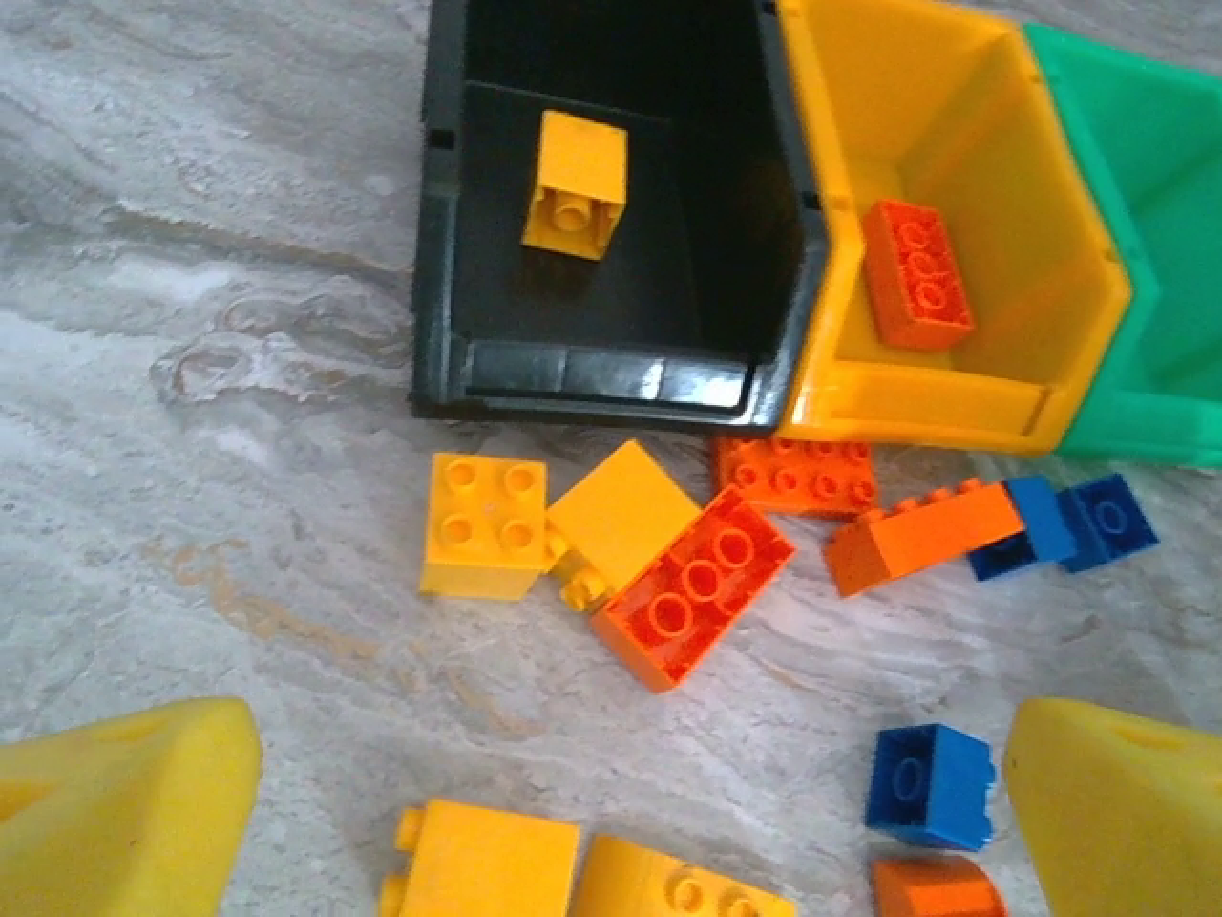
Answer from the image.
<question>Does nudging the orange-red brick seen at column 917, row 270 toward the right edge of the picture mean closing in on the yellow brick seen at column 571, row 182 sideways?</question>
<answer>no</answer>
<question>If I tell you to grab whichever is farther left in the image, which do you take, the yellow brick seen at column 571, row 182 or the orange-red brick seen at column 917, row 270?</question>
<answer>the yellow brick</answer>
